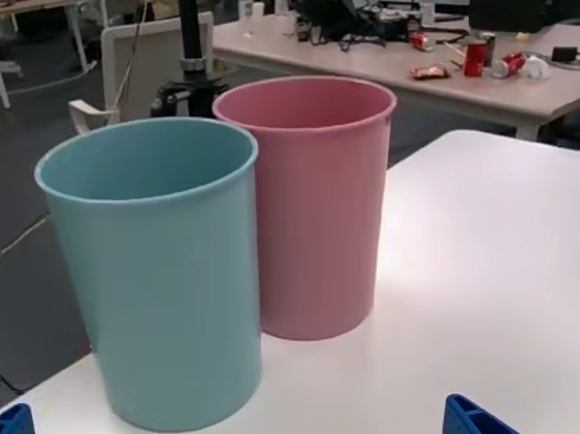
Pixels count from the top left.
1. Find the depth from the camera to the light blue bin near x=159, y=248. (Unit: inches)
Close to 14.1 in.
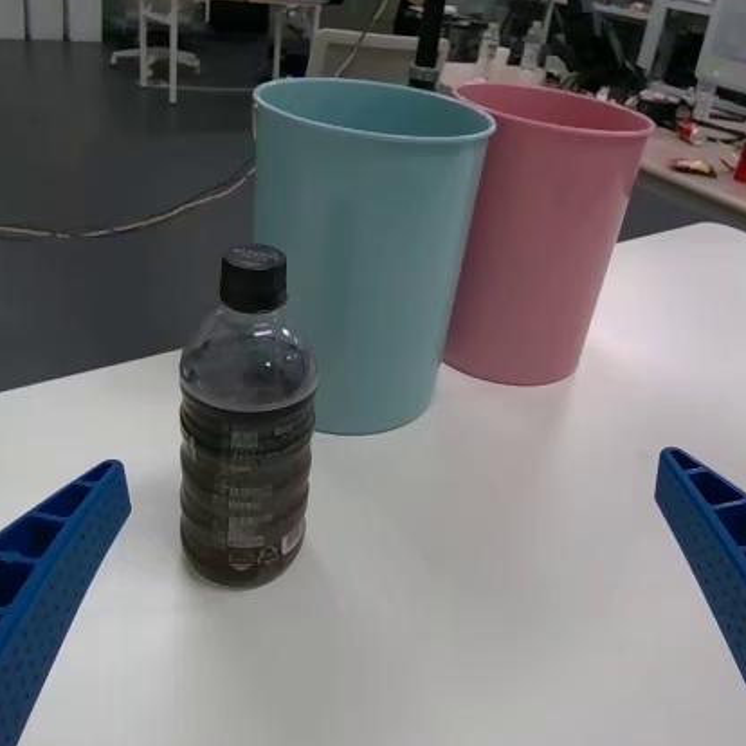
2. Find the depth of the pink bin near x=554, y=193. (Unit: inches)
Close to 20.4 in.
